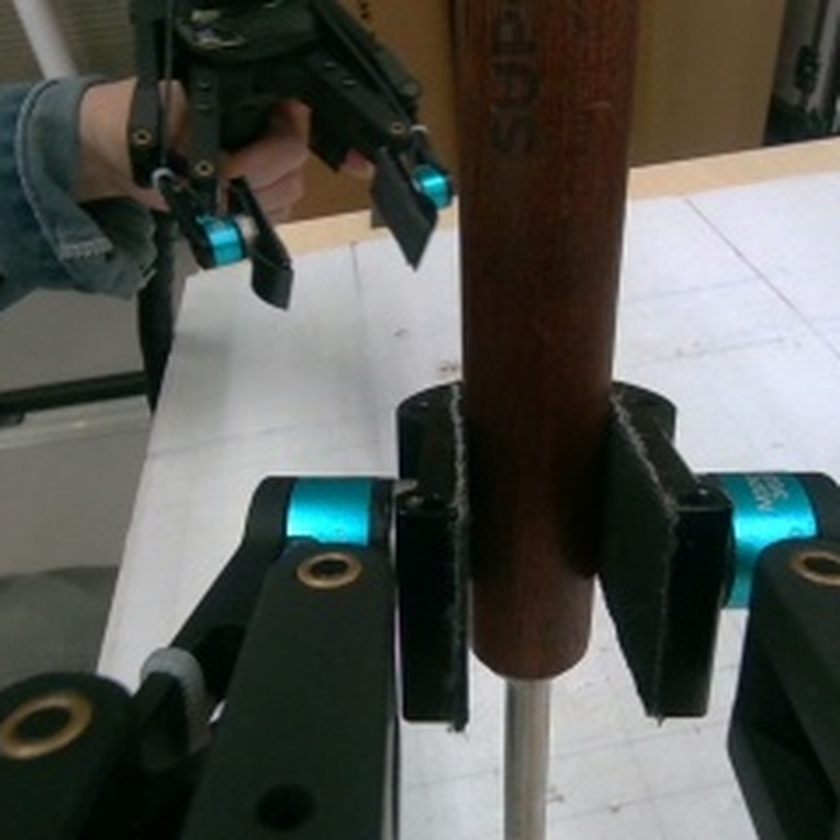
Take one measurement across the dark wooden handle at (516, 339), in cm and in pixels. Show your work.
True size ≈ 1.6 cm
Endpoints: (463, 339), (610, 339)
Apparent size = 610 − 463 = 147 px
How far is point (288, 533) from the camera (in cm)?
8.0
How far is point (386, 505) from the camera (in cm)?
8.2
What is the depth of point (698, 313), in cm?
45.3
